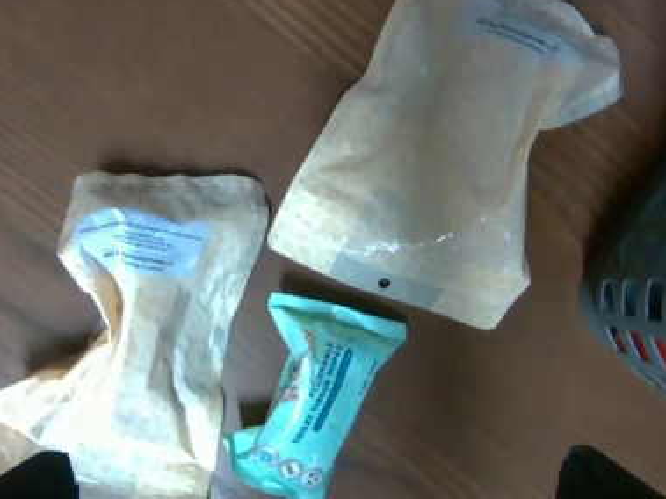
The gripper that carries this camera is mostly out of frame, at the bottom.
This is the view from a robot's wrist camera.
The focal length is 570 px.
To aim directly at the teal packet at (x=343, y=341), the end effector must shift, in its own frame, down.
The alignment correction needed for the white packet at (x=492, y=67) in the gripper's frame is 11.6 centimeters to the right and 4.0 centimeters up.
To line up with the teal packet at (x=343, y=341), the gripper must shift right.
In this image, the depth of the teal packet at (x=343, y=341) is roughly 32.5 centimeters.
